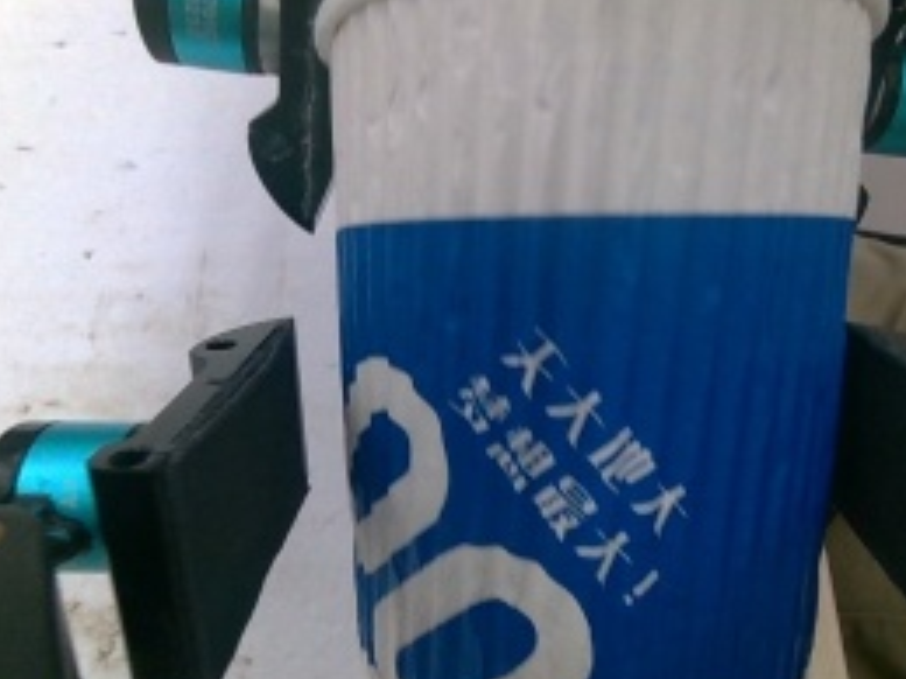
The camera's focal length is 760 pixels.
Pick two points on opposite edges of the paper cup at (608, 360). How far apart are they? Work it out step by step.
Real span ≈ 4.9 cm
Edges: (344, 360), (841, 360)
Apparent span = 841 - 344 = 497 px
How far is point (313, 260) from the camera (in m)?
0.23
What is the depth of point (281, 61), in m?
0.10
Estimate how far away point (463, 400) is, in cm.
6.5
